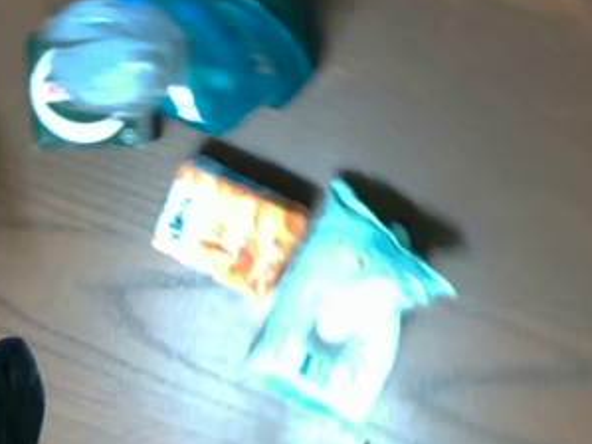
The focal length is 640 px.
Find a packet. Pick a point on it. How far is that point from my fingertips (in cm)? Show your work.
Where the fingertips would meet: pixel (347, 378), depth ≈ 9.5 cm
Packet: pixel (357, 282), depth ≈ 34.5 cm
Forward = object depth - fingertip depth = 34.5 - 9.5 = 25.0 cm
Right of the fingertips ≈ 0.5 cm
Down from the fingertips ≈ 4.0 cm
Total distance = √(forward² + right² + down²) = √(25.0² + 0.5² + 4.0²) = 25.3 cm
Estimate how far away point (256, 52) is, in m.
0.259
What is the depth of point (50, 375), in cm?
40.4
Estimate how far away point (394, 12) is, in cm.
34.2
